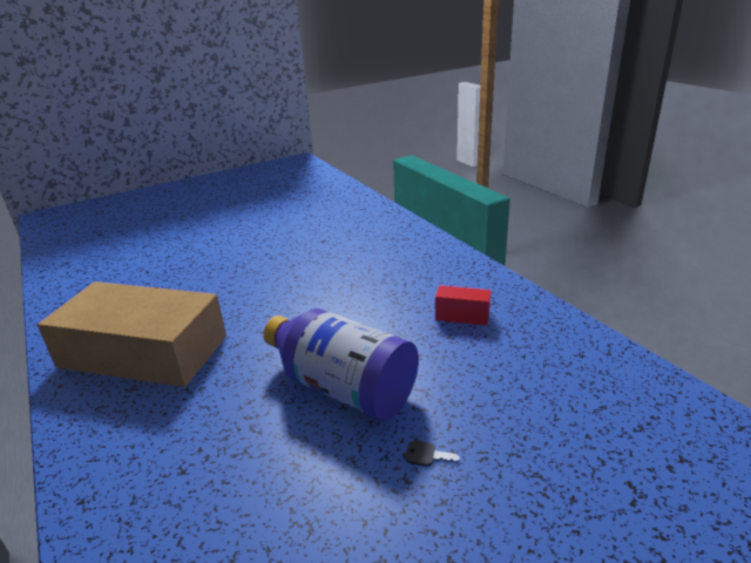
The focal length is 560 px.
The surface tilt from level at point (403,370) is 90 deg.
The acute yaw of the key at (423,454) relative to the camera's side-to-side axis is 14 deg.
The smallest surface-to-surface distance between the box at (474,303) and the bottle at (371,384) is 0.103 meters.
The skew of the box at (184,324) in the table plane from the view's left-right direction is 15 deg.
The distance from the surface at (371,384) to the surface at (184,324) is 0.198 meters.
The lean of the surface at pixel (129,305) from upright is 90 deg.
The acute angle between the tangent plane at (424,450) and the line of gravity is 90 deg.
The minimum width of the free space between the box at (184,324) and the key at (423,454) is 0.223 meters.
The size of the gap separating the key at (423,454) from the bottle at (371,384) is 0.029 meters.
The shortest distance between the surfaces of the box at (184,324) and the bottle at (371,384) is 0.066 meters.
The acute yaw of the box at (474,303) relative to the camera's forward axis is 74 deg.
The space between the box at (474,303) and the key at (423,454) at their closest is 0.176 meters.
